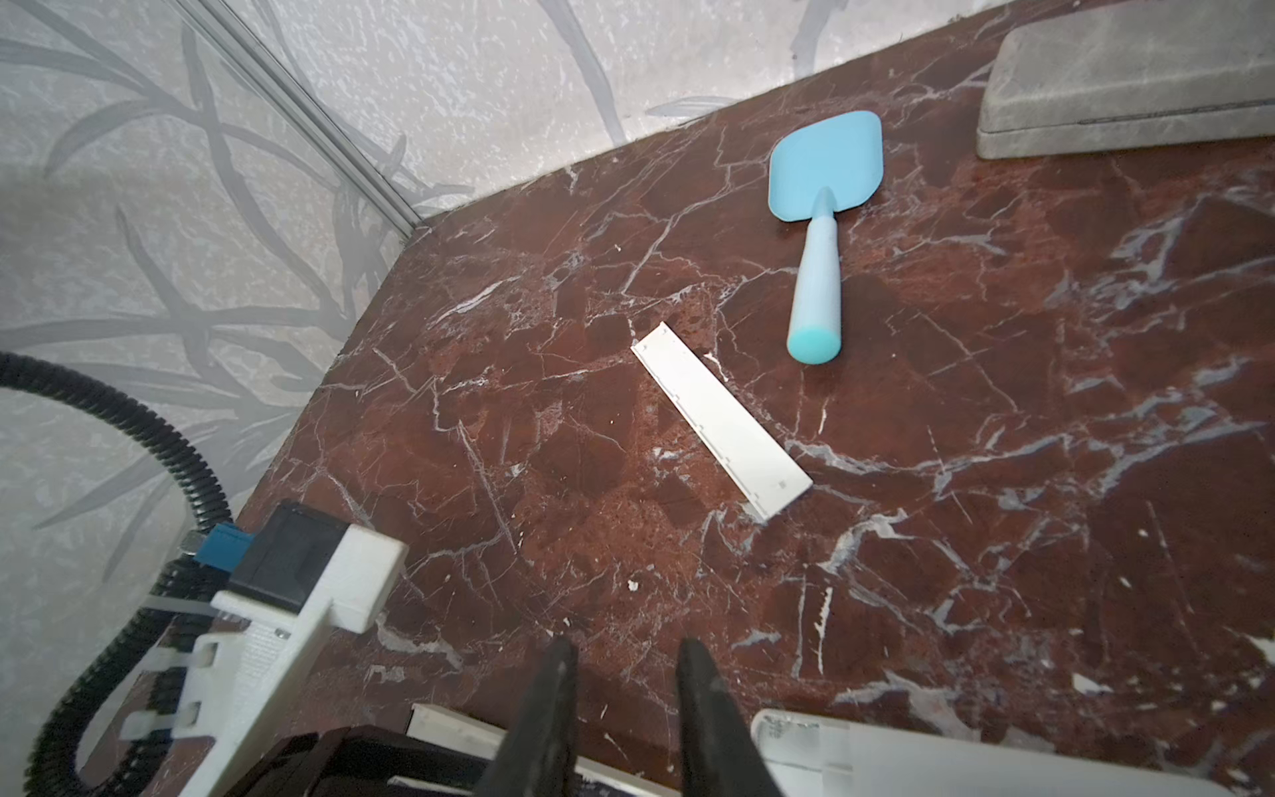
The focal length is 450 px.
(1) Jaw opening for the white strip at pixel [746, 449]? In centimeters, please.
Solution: The white strip at pixel [746, 449]: about 2.9 centimeters.
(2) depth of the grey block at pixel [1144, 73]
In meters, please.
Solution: The camera is 0.208 meters from the grey block at pixel [1144, 73].
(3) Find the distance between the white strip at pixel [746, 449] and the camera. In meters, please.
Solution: That's 0.242 meters.
